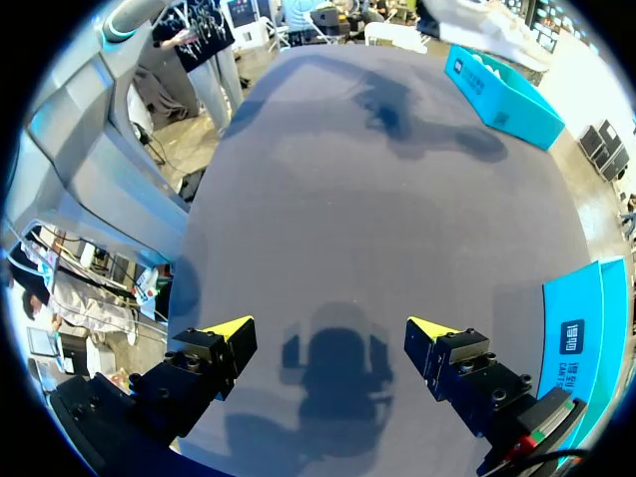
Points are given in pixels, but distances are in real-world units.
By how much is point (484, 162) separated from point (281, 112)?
0.45 meters

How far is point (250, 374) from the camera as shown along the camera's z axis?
0.22 m

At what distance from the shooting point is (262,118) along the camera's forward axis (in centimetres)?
41.2

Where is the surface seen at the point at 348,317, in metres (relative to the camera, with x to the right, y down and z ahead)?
(0.037, 0.096, 0.240)

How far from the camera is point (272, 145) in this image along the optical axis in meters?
0.37

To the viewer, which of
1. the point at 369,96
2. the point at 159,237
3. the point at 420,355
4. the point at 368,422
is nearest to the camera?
the point at 420,355

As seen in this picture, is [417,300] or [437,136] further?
[437,136]

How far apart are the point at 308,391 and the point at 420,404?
0.484 ft

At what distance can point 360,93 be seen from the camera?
0.42 meters

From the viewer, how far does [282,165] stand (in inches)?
13.52

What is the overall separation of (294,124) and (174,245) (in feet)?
1.92

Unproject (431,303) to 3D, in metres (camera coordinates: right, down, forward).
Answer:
(0.145, 0.083, 0.231)

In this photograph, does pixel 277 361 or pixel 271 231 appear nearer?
pixel 277 361

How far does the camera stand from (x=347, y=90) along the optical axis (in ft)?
1.40

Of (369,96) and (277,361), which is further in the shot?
(369,96)

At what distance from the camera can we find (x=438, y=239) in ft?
0.86

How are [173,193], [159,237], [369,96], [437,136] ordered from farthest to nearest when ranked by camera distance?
1. [173,193]
2. [159,237]
3. [369,96]
4. [437,136]

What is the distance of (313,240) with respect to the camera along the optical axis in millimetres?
283

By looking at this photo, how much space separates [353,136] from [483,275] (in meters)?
0.32

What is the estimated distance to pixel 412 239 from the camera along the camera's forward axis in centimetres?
26.7

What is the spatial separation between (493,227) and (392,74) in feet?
1.72

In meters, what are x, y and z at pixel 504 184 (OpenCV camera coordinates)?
(0.367, -0.113, 0.283)

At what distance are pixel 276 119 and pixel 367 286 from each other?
0.39 meters
